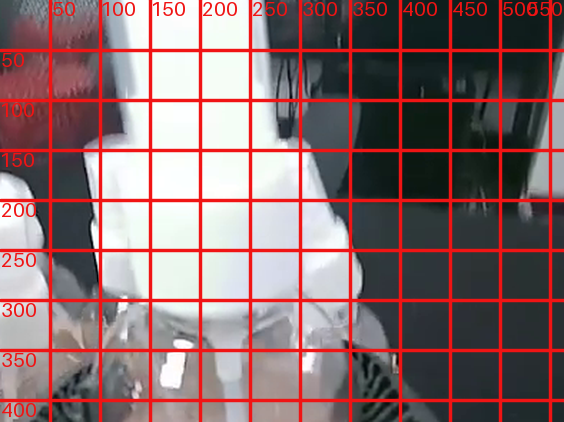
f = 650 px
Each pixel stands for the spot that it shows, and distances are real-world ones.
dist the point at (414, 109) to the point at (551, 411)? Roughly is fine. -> 1.38 m.
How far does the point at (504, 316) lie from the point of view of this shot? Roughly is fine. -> 0.32 m.
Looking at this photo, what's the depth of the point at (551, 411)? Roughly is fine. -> 0.27 m.
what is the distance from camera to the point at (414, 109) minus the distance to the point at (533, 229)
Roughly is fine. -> 1.22 m.
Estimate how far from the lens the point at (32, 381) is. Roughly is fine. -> 0.16 m.
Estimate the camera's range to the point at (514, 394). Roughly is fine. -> 0.28 m.
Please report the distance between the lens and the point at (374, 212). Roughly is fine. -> 0.40 m.
